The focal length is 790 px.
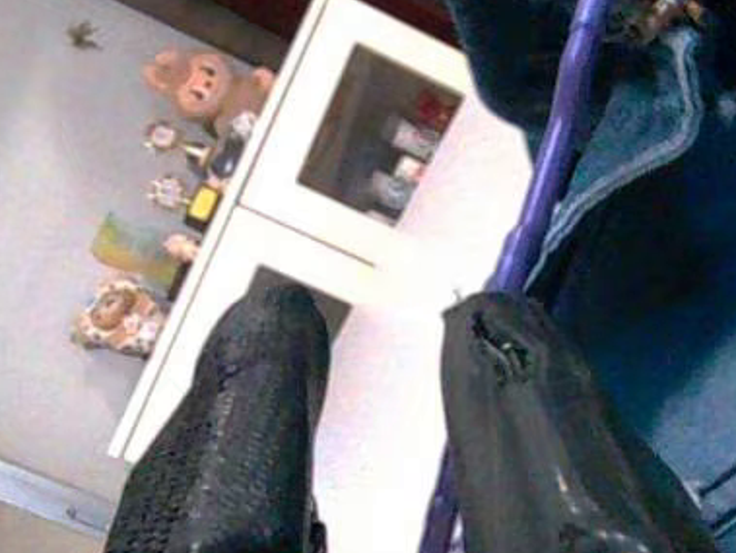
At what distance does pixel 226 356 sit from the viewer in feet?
0.251

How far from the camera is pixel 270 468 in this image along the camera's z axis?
65mm

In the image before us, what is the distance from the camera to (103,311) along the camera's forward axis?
1.263 metres

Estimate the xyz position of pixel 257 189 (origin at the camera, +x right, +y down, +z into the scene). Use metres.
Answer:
(-0.144, -0.113, 1.017)

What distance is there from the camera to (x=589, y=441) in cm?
6.8

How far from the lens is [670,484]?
0.222ft

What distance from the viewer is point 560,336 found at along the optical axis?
0.268ft

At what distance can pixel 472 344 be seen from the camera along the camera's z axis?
0.084 m

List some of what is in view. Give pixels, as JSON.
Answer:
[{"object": "purple hanger", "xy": [573, 97]}]

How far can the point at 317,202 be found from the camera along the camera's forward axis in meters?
1.034

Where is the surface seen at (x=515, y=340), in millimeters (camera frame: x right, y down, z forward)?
(15, 6, 80)
